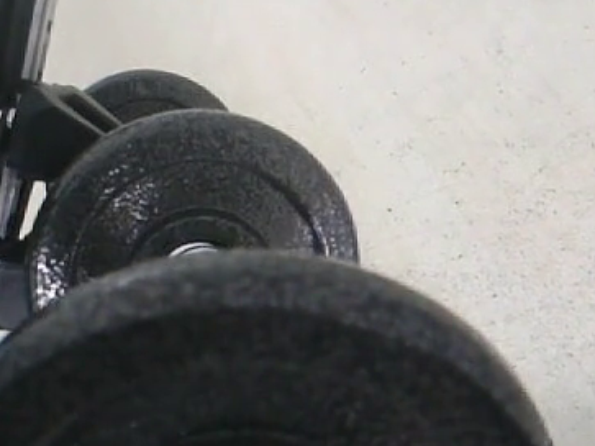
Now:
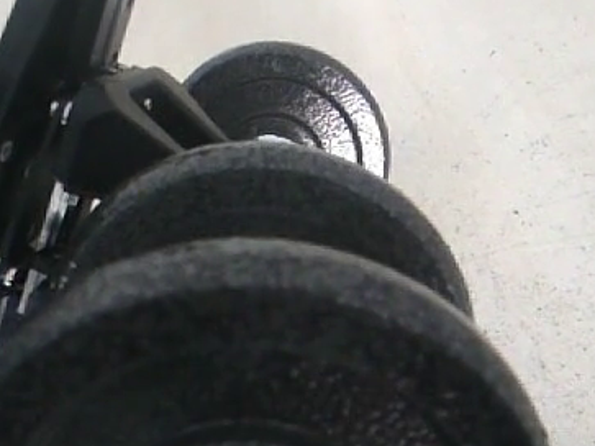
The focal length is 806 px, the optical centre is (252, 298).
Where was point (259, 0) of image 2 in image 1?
[161, 37]
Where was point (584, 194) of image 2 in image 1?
[445, 188]
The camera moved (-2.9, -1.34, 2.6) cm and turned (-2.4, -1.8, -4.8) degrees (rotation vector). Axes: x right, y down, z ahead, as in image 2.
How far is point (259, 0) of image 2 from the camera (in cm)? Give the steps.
Match in image 1: (161, 37)
Lens distortion: small
Corrected for the turn = (161, 37) rotated by (2.4, 1.8, 4.8) degrees = (209, -6)
Shift in x = 209 − 259 = -50 px
Pixels from centre = 209 − 252 = -43 px
Depth = (focal length × move right − pixels from centre × move ahead) ÷ shift = (806 × (-2.9) − (-43) × 2.6) ÷ (-50) = (-2337.4 − (-111.8)) ÷ (-50) = -2225.6 ÷ (-50) = 44.5 cm
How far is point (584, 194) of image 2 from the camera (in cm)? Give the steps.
Match in image 1: (445, 188)
Lens distortion: small
Corrected for the turn = (445, 188) rotated by (2.4, 1.8, 4.8) degrees = (483, 170)
Shift in x = 483 − 584 = -101 px
Pixels from centre = 483 − 252 = 231 px
Depth = (focal length × move right − pixels from centre × move ahead) ÷ shift = (806 × (-2.9) − 231 × 2.6) ÷ (-101) = (-2337.4 − 600.6) ÷ (-101) = -2938 ÷ (-101) = 29.1 cm
